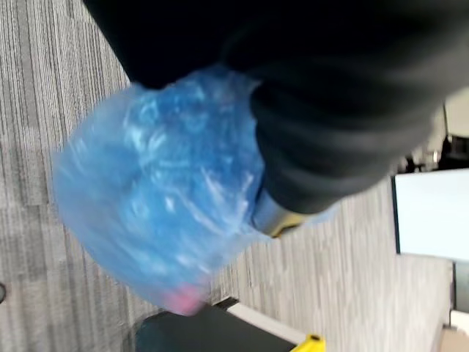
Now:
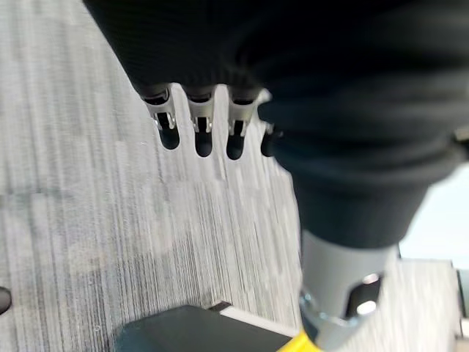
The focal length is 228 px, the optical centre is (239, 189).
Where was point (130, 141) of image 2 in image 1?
hidden
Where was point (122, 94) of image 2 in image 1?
hidden
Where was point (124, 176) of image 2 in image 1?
hidden
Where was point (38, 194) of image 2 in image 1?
hidden
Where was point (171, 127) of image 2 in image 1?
moved
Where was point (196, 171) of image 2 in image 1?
hidden
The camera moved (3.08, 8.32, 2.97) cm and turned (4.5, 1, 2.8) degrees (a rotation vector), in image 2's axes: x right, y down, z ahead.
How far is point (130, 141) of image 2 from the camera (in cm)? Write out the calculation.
Match in image 1: hidden, so can't triangulate
Depth: about 62.7 cm
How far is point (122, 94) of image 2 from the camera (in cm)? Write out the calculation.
Match in image 1: hidden, so can't triangulate
Depth: about 62.8 cm
